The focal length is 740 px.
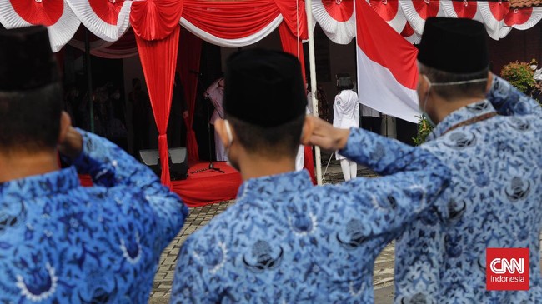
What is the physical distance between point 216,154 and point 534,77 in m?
7.53

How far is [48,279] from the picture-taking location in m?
1.49

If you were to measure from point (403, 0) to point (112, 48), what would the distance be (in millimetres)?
4583

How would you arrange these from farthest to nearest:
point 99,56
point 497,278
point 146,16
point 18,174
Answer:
point 99,56 > point 146,16 > point 497,278 > point 18,174

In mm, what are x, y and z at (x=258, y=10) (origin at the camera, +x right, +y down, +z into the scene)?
(-156, -1830, 9523)

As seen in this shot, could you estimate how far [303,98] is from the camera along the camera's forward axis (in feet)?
5.55

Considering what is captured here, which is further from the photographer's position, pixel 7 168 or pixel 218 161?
pixel 218 161

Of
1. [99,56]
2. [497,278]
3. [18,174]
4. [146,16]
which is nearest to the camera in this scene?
[18,174]

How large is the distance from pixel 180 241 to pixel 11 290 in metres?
5.98

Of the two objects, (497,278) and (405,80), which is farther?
(405,80)

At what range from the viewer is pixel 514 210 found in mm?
2139

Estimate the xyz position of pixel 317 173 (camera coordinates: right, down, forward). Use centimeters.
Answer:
(56, 26, 898)

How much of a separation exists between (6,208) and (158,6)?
745cm

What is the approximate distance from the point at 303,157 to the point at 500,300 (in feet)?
25.7

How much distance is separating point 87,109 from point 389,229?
34.4ft

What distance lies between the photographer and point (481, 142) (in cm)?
211

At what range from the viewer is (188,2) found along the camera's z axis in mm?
9016

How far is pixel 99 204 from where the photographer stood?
1.59 metres

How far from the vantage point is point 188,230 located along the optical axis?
7949 millimetres

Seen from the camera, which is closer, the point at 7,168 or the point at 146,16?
the point at 7,168

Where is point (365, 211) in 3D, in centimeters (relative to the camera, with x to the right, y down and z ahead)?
(21, 13, 165)

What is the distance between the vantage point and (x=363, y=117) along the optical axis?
13086 mm

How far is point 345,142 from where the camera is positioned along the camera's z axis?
5.69 feet
